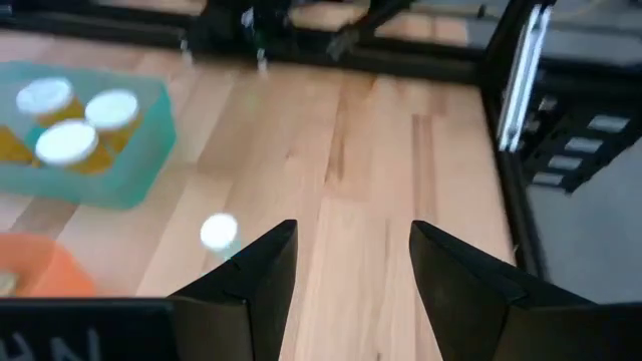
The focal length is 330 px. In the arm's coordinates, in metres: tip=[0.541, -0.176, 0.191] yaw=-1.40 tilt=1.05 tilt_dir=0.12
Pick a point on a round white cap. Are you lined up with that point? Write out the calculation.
Round white cap: at (219, 229)
Where the gripper would land, going straight down: (316, 359)
Error right in the picture ~ -0.080 m
Error up in the picture ~ 0.074 m
Picture right, in the arm's axes = (cos(yaw), sin(yaw)) = (cos(-1.40), sin(-1.40)) = (0.170, -0.985)
Picture up, in the arm's axes = (-sin(yaw), cos(yaw)) = (0.985, 0.170)
Move = error right * picture right + error up * picture up = -0.080 * (0.170, -0.985) + 0.074 * (0.985, 0.170) = (0.059, 0.091) m
New position = tip + move = (0.541, -0.176) + (0.059, 0.091) = (0.600, -0.085) m
Distance to move = sqrt(0.059**2 + 0.091**2) = 0.108 m
Lined up (within 0.02 m)? 0.108 >= 0.02, so no
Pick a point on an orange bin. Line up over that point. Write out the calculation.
Orange bin: at (52, 277)
Where the gripper would land, going straight down: (316, 359)
Error right in the picture ~ -0.193 m
Error up in the picture ~ 0.038 m
Picture right, in the arm's axes = (cos(yaw), sin(yaw)) = (cos(-1.40), sin(-1.40)) = (0.170, -0.985)
Picture up, in the arm's axes = (-sin(yaw), cos(yaw)) = (0.985, 0.170)
Move = error right * picture right + error up * picture up = -0.193 * (0.170, -0.985) + 0.038 * (0.985, 0.170) = (0.005, 0.197) m
New position = tip + move = (0.541, -0.176) + (0.005, 0.197) = (0.546, 0.021) m
Distance to move = sqrt(0.005**2 + 0.197**2) = 0.197 m
Lined up already (within 0.02 m)? 0.197 >= 0.02, so no
